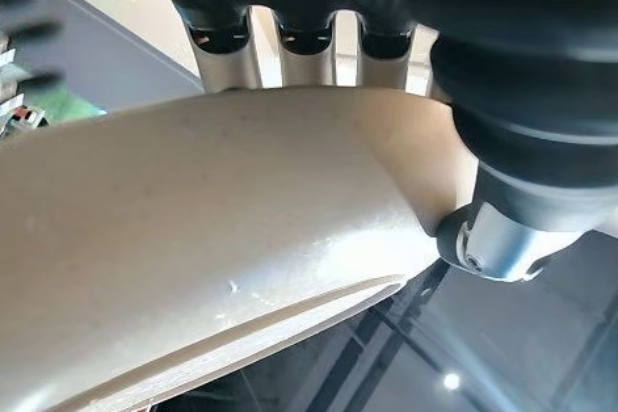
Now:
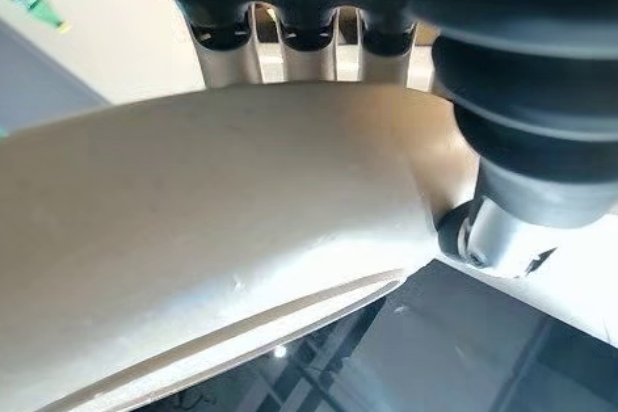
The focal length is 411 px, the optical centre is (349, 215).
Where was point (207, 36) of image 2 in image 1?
on the gripper
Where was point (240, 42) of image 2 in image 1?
on the gripper
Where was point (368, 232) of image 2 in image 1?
moved
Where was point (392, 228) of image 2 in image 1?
moved
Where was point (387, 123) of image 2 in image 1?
moved
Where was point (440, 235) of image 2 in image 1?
on the gripper
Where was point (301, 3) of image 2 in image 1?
on the gripper
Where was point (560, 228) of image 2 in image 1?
on the gripper
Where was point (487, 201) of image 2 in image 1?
on the gripper
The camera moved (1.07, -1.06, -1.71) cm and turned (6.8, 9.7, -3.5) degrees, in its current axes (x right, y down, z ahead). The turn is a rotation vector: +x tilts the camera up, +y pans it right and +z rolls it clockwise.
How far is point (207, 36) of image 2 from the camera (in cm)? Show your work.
In image 1: it moves with the camera, so can't triangulate
Depth by eye ≈ 10.2 cm
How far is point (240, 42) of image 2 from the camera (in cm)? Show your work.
In image 1: it moves with the camera, so can't triangulate
Depth by eye ≈ 10.7 cm
